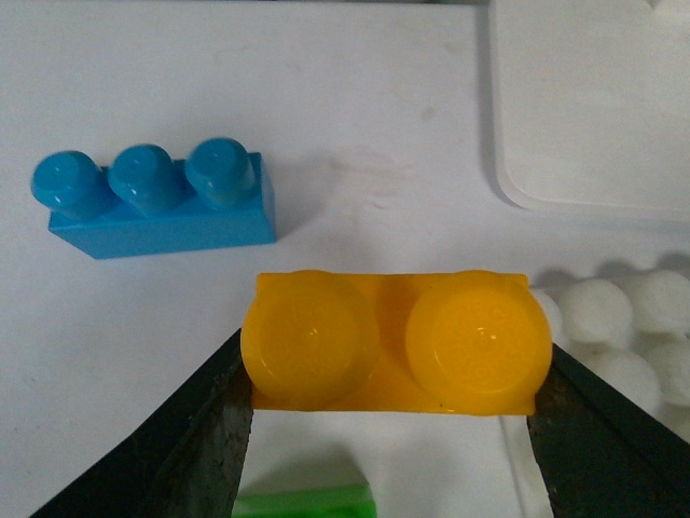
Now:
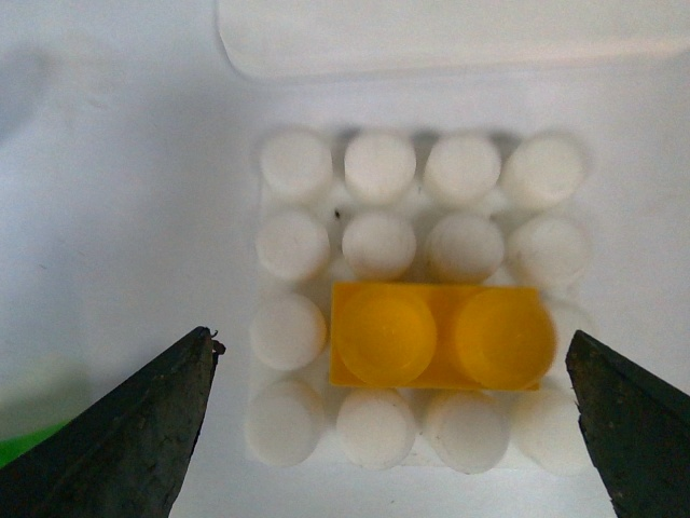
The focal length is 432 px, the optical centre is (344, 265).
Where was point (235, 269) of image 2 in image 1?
hidden
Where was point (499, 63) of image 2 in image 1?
out of view
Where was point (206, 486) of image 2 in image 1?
out of view
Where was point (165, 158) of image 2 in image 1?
[439, 263]
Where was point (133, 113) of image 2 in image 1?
[410, 220]
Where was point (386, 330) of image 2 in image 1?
out of view
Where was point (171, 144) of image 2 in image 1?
[445, 252]
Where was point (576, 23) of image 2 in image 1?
out of view
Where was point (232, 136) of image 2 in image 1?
[497, 254]
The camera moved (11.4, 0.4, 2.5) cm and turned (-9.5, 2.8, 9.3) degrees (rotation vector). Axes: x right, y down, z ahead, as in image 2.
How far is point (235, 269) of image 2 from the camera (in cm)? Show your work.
Match in image 1: hidden, so can't triangulate
Depth by eye ≈ 18.1 cm
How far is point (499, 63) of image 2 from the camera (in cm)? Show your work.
Match in image 1: out of view, so can't triangulate
Depth by eye ≈ 19.1 cm
